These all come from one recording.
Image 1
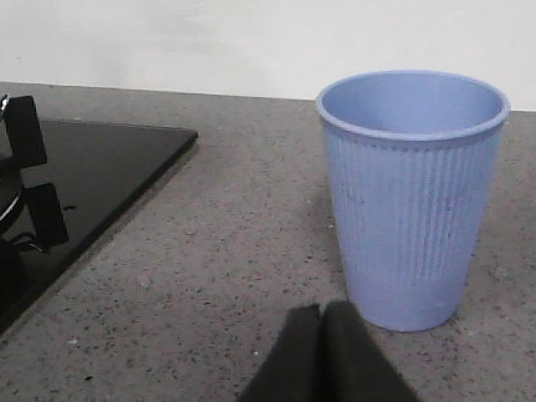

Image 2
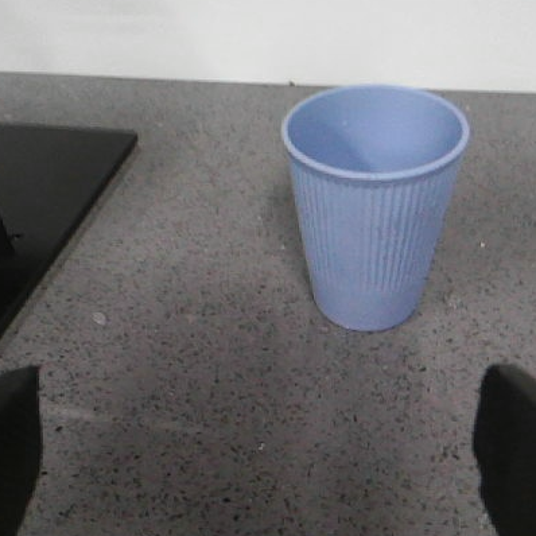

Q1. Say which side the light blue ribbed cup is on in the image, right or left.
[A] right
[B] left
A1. A

